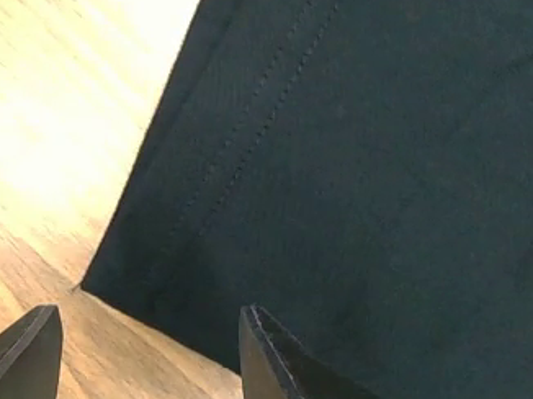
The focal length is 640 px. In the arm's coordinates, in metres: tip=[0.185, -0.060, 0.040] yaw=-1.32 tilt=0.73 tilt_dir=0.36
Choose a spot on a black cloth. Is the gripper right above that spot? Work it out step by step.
Black cloth: pixel (419, 147)
Spot straight below the gripper: (162, 295)
Offset right in the image ≈ 0.067 m
Offset up in the image ≈ 0.041 m
Image right, in the arm's axes = (cos(yaw), sin(yaw)) = (cos(-1.32), sin(-1.32)) = (0.248, -0.969)
Image up, in the arm's axes = (-sin(yaw), cos(yaw)) = (0.969, 0.248)
Move = offset right × image right + offset up × image up = 0.067 × (0.248, -0.969) + 0.041 × (0.969, 0.248) = (0.056, -0.055) m
Target = tip + move = (0.185, -0.060) + (0.056, -0.055) = (0.241, -0.115) m
Distance to move = √(0.056² + (-0.055)²) = 0.078 m
Lined up (within 0.02 m)? 0.078 ≥ 0.02, so no
